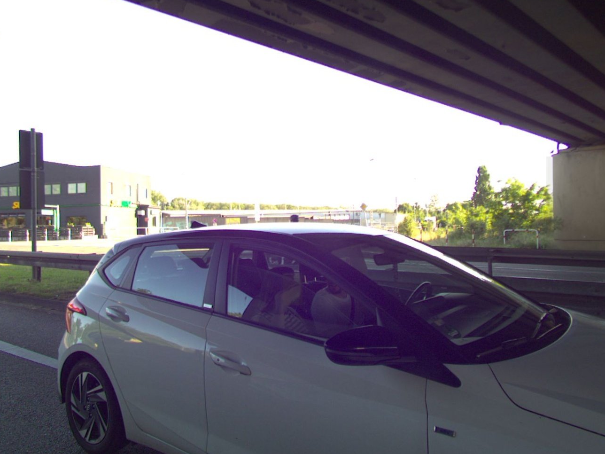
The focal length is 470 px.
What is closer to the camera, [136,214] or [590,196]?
[590,196]

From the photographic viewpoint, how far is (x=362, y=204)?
31.2 metres

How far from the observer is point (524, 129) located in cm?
1944

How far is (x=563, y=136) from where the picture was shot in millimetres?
21272

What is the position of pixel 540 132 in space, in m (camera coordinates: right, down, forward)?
(9.48, -3.73, 20.03)

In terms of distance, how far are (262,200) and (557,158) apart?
13.9m

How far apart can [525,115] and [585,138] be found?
6.98m

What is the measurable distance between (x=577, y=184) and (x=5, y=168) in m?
51.3

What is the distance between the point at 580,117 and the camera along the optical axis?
57.2 feet

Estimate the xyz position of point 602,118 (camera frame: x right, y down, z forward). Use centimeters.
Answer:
(1052, -375, 1784)

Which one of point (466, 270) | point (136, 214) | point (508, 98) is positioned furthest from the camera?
point (136, 214)

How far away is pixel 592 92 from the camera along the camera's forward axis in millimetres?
14239

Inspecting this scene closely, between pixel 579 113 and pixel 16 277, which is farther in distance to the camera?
pixel 579 113

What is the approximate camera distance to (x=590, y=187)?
873 inches

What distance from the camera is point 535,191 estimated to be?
51733 millimetres

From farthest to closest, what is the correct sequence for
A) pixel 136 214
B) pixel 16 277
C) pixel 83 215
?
pixel 136 214 → pixel 83 215 → pixel 16 277

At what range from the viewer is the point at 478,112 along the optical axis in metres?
16.2

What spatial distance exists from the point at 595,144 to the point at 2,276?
24.0 metres

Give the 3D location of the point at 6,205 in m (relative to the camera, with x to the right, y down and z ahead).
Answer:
(-32.39, -2.32, 47.88)

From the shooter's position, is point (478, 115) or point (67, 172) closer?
point (478, 115)

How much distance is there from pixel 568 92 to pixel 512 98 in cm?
276

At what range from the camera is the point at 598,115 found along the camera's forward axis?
17.4m

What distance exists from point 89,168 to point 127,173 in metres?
5.15
